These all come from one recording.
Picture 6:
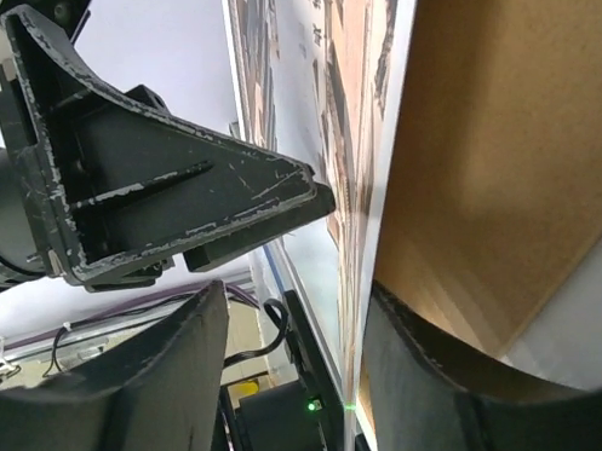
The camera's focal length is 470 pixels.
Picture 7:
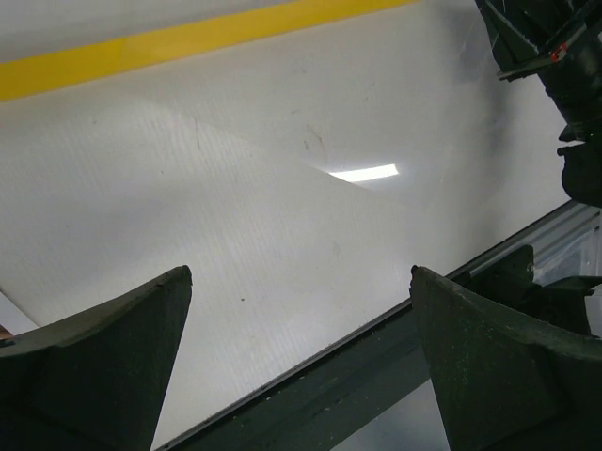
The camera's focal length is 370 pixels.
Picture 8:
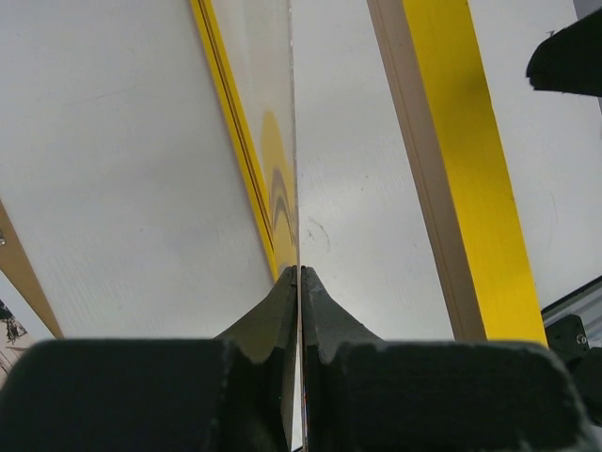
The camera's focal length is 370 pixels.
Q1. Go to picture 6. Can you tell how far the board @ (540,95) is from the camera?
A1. 75 mm

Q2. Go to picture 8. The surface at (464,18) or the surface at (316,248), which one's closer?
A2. The surface at (464,18)

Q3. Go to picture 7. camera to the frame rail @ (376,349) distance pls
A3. 474 mm

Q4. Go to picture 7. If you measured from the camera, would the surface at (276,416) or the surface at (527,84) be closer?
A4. The surface at (276,416)

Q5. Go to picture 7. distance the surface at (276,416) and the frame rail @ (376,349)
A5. 148 mm

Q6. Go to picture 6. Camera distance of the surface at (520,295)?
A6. 93 mm

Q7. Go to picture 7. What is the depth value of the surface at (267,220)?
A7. 363 mm

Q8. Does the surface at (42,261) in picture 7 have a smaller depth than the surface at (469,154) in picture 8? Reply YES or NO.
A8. NO

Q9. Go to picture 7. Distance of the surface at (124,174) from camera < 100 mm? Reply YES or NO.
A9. NO

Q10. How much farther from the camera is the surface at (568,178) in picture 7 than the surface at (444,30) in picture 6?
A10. 308 mm

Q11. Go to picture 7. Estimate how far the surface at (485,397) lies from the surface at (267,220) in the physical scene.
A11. 291 mm

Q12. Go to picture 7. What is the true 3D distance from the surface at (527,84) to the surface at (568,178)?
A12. 173 mm

